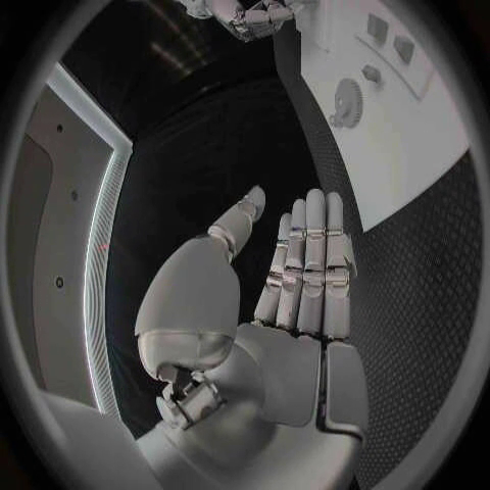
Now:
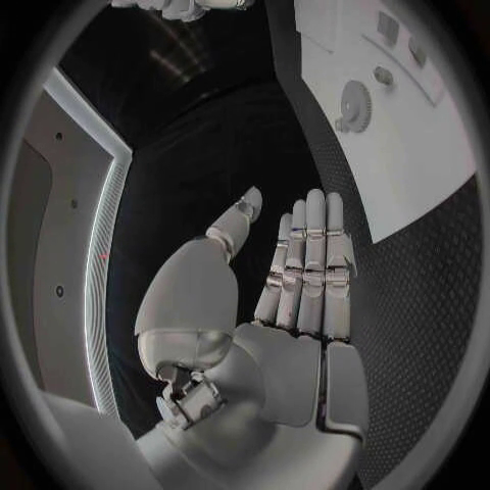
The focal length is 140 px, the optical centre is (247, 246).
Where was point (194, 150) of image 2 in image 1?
[194, 143]
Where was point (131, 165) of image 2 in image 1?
[131, 157]
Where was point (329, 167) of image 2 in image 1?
[325, 161]
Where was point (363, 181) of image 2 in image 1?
[355, 173]
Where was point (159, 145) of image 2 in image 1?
[160, 138]
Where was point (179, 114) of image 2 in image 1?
[179, 107]
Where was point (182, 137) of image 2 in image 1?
[182, 130]
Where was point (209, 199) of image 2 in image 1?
[209, 191]
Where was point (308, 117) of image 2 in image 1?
[306, 113]
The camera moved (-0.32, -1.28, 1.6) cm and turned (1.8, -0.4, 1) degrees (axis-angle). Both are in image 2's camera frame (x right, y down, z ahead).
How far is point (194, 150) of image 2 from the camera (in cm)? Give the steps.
Same point in image 1: (194, 143)
Lens distortion: too large to triangulate
Depth by eye ≈ 100.6 cm
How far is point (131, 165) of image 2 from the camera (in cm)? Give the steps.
Same point in image 1: (131, 157)
Lens distortion: too large to triangulate
Depth by eye ≈ 147.4 cm
